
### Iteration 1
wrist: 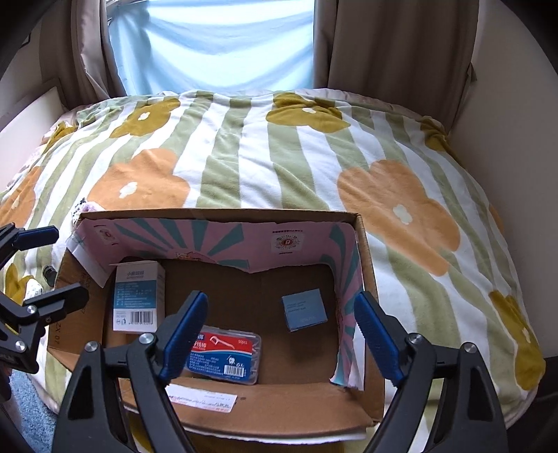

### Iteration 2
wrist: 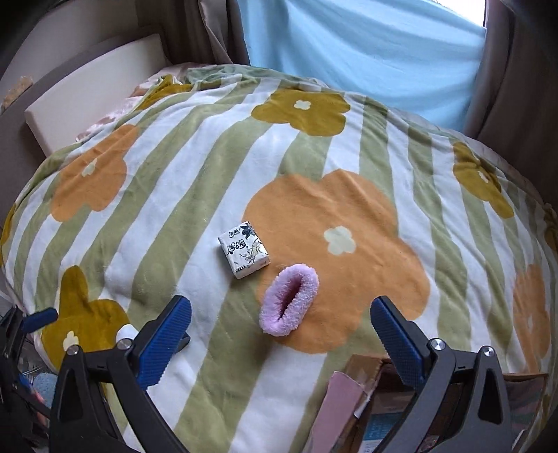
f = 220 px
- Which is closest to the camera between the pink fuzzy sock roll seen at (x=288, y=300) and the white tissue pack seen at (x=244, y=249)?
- The pink fuzzy sock roll.
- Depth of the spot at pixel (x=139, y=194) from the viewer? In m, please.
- ~0.327 meters.
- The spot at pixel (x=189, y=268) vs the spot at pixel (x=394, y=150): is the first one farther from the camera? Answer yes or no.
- No.
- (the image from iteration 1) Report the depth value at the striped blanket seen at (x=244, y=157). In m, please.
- ~0.424 meters.
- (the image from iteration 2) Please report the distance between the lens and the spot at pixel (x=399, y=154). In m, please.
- ~0.421 meters.
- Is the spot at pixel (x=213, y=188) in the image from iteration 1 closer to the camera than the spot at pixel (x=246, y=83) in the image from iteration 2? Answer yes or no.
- Yes.
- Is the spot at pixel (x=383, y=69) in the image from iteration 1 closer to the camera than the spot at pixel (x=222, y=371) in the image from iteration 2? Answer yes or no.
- No.
